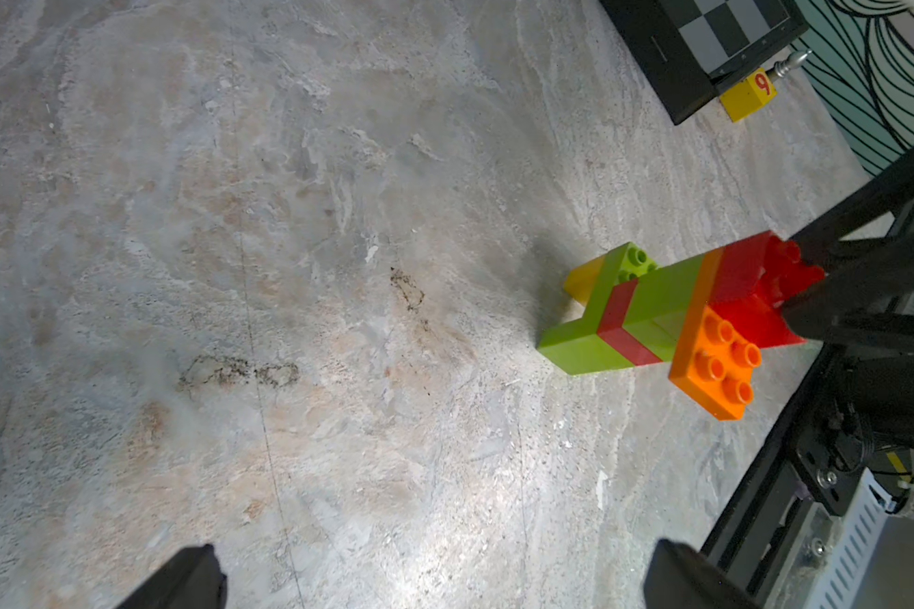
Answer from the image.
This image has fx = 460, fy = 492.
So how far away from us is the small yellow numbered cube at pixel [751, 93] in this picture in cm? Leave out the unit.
41.0
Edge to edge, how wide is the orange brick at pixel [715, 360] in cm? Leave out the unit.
4.0
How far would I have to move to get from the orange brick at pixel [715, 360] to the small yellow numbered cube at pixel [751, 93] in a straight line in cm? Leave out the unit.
33.2
